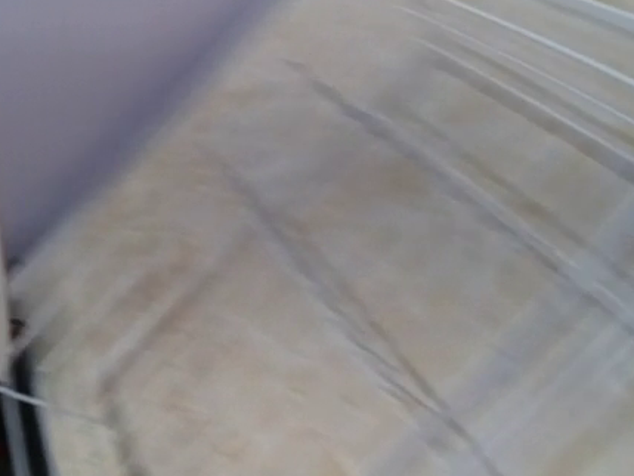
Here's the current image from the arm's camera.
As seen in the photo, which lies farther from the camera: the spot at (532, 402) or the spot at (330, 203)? The spot at (330, 203).
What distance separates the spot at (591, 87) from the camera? 0.432 meters.
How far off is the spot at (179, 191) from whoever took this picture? 0.644 meters.
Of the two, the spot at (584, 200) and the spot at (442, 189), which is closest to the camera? The spot at (584, 200).
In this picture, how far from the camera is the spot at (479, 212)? 0.436 meters.
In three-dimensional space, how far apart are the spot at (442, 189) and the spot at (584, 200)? 0.094 meters.
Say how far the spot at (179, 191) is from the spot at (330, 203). 0.181 meters.
